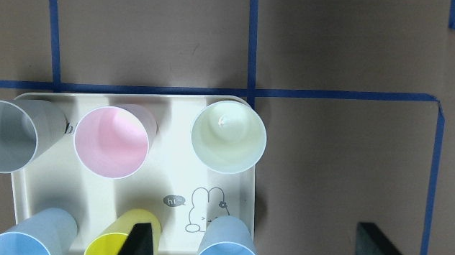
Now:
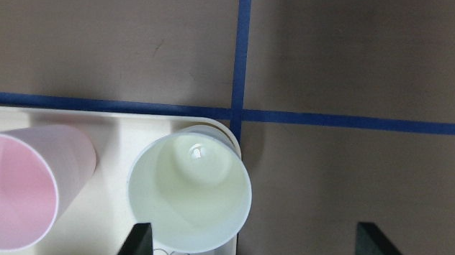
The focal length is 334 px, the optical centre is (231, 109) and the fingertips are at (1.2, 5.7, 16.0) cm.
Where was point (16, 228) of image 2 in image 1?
[115, 168]
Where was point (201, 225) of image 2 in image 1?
[233, 163]
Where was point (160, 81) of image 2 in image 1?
[198, 72]
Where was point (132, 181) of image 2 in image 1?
[192, 134]
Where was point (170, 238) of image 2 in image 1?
[215, 167]
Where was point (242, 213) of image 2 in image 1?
[260, 151]
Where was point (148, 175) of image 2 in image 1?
[198, 132]
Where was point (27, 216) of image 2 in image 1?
[119, 163]
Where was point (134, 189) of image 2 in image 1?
[194, 140]
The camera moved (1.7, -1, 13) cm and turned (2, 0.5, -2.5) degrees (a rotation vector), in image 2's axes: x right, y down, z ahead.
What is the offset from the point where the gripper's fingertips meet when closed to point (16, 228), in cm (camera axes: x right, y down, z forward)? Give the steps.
Same point in image 1: (115, 168)
Lens distortion: small
Corrected for the turn = (115, 168) rotated by (-2, -0.5, 2.5) degrees = (108, 175)
Disparity in x = 108 - 16 = 92 px
Pixels from centre = 108 - 231 = -123 px
Depth = (focal length * move right - pixels from centre * move ahead) / disparity = (334 * 1.7 - (-123) * 13) / 92 = (567.8 - (-1599)) / 92 = 2166.8 / 92 = 23.6 cm
Right of the camera = (x - centre x) * depth / focal length = (16 - 231) * 23.6 / 334 = -15.2 cm
Down from the camera = (y - centre y) * depth / focal length = (228 - 109) * 23.6 / 334 = 8.4 cm
From the fingertips = (right, down, depth) - fingertips = (-15.2, 8.4, 23.6) - (1.2, 5.7, 16.0) = (-16.4, 2.7, 7.6) cm
If I closed now, would that point be between the fingertips? no
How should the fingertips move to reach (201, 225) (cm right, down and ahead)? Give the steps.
Same point in image 1: (233, 163)
Lens distortion: small
Corrected for the turn = (233, 163) rotated by (-2, -0.5, 2.5) degrees = (227, 175)
Disparity in y = 175 - 225 = -50 px
Pixels from centre = 175 - 109 = 66 px
Depth = (focal length * move down - pixels from centre * move ahead) / disparity = (334 * (-1) - 66 * 13) / (-50) = (-334 - 858) / (-50) = -1192 / (-50) = 23.8 cm
Right of the camera = (x - centre x) * depth / focal length = (201 - 231) * 23.8 / 334 = -2.1 cm
Down from the camera = (y - centre y) * depth / focal length = (225 - 109) * 23.8 / 334 = 8.3 cm
From the fingertips = (right, down, depth) - fingertips = (-2.1, 8.3, 23.8) - (1.2, 5.7, 16.0) = (-3.3, 2.6, 7.8) cm
If I closed now, would that point be between the fingertips? no
